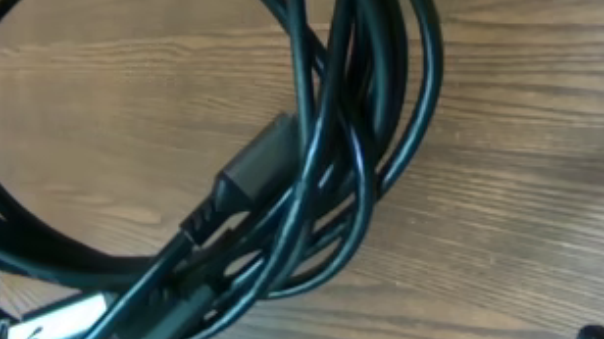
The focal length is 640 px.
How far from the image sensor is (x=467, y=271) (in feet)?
1.191

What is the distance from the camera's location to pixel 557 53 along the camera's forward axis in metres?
0.311

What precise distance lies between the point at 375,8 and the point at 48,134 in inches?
28.17

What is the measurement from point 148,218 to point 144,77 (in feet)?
0.441

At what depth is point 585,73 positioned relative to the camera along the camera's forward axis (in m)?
0.303

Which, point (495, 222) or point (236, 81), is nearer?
point (495, 222)

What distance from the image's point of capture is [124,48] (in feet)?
2.014

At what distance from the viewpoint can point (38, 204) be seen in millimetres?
803

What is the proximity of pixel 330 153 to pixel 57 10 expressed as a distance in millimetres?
674

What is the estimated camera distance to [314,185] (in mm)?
135

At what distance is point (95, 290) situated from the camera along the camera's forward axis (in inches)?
5.87

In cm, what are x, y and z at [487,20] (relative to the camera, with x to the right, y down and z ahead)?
(9.9, -8.0, 33.6)

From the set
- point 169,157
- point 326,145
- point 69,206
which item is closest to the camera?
point 326,145

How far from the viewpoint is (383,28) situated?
0.421 ft

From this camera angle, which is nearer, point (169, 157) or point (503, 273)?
point (503, 273)

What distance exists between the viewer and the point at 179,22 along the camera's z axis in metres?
0.543

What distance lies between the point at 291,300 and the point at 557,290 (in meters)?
0.204

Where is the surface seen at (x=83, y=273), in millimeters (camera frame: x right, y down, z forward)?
(-51, 24, 151)

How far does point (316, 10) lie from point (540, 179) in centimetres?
18.7

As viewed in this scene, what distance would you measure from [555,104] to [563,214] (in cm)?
5.5

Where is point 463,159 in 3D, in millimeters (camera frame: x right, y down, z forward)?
(90, -6, 356)

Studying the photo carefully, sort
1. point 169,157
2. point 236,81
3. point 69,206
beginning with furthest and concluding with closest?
point 69,206 → point 169,157 → point 236,81

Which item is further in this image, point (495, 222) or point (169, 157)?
point (169, 157)
